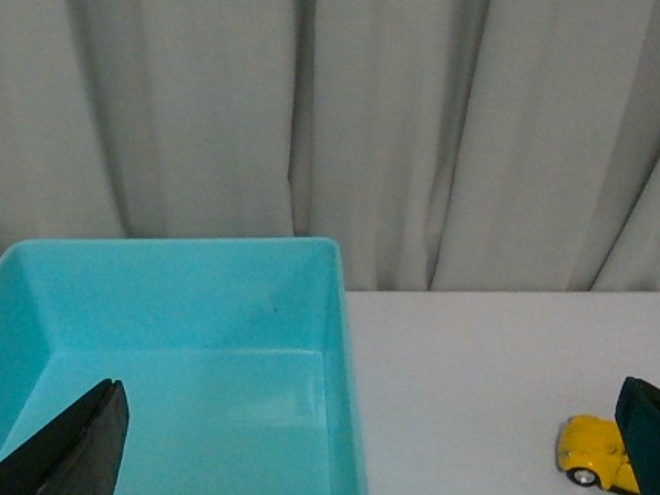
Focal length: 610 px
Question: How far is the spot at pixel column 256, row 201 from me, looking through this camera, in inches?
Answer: 19.8in

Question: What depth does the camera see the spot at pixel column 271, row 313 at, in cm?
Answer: 47.4cm

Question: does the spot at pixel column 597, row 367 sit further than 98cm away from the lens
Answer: No

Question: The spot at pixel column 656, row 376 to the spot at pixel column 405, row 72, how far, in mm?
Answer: 307mm

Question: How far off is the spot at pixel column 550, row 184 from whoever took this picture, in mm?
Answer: 500mm

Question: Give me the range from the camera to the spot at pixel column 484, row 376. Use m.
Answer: 0.479m

